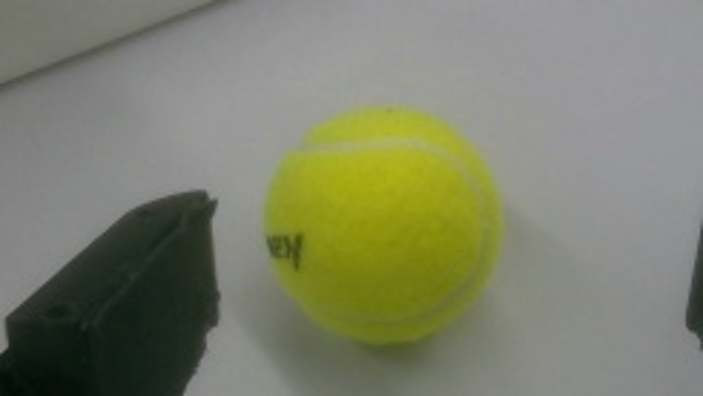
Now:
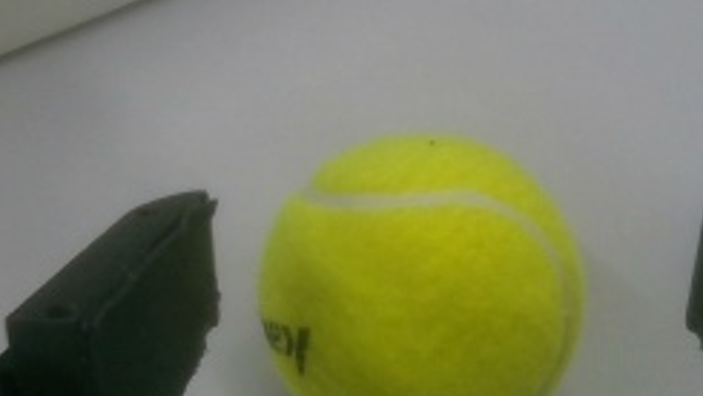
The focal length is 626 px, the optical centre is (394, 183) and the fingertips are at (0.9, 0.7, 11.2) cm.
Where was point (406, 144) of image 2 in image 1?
[371, 112]
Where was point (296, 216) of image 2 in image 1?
[293, 160]
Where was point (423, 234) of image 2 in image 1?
[380, 164]
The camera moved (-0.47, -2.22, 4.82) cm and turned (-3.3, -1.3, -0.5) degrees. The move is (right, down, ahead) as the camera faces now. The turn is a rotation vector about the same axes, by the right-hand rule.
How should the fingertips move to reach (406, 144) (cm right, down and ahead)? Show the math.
Match in image 1: (371, 112)
Lens distortion: small
With the camera's turn undone = (371, 112) rotated by (3.3, 1.3, 0.5) degrees = (386, 75)
Shift in y = 75 - 144 = -69 px
Pixels from centre = 75 - 183 = -108 px
Depth = (focal length · move down - pixels from centre · move ahead) / shift = (626 · (-2.22) - (-108) · 4.82) / (-69) = (-1389.72 - (-520.56)) / (-69) = -869.16 / (-69) = 12.6 cm
Right of the camera = (x - centre x) · depth / focal length = (406 - 394) · 12.6 / 626 = 0.2 cm
Down from the camera = (y - centre y) · depth / focal length = (144 - 183) · 12.6 / 626 = -0.8 cm
From the fingertips = (right, down, depth) - fingertips = (0.2, -0.8, 12.6) - (0.9, 0.7, 11.2) = (-0.7, -1.5, 1.4) cm
Between the fingers? no
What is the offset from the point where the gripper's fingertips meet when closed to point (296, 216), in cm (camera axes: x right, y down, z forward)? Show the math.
Match in image 1: (293, 160)
Lens distortion: small
With the camera's turn undone = (293, 160) rotated by (3.3, 1.3, 0.5) degrees = (308, 123)
Shift in y = 123 - 216 = -93 px
Pixels from centre = 123 - 183 = -60 px
Depth = (focal length · move down - pixels from centre · move ahead) / shift = (626 · (-2.22) - (-60) · 4.82) / (-93) = (-1389.72 - (-289.2)) / (-93) = -1100.52 / (-93) = 11.8 cm
Right of the camera = (x - centre x) · depth / focal length = (296 - 394) · 11.8 / 626 = -1.8 cm
Down from the camera = (y - centre y) · depth / focal length = (216 - 183) · 11.8 / 626 = 0.6 cm
From the fingertips = (right, down, depth) - fingertips = (-1.8, 0.6, 11.8) - (0.9, 0.7, 11.2) = (-2.7, -0.1, 0.6) cm
Between the fingers? maybe
